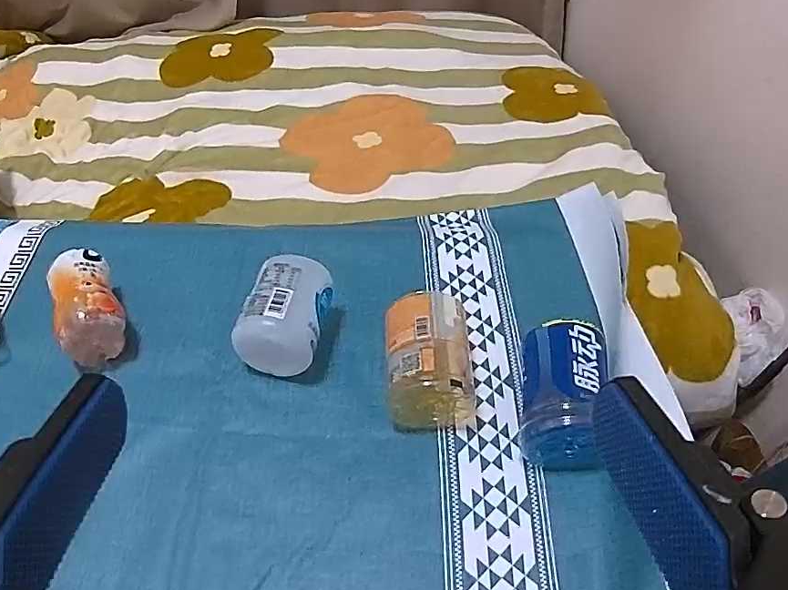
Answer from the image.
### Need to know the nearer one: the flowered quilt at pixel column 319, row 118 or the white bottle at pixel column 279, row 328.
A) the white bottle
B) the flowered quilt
A) the white bottle

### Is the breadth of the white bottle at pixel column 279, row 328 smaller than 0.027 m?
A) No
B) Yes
A) No

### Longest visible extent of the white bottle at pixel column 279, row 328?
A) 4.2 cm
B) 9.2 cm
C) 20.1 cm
B) 9.2 cm

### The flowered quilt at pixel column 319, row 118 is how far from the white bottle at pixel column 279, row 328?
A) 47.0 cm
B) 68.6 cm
B) 68.6 cm

